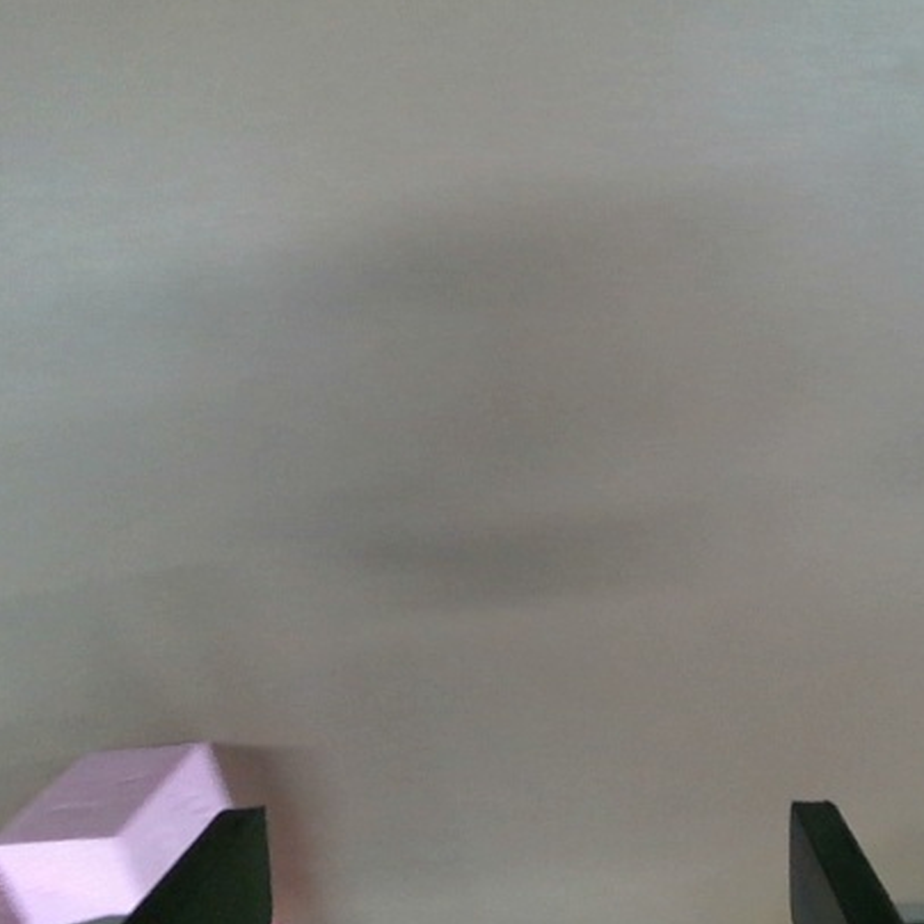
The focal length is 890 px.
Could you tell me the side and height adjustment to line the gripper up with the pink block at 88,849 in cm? 18.0 cm to the left, 9.5 cm down.
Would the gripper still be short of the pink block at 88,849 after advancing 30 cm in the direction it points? No.
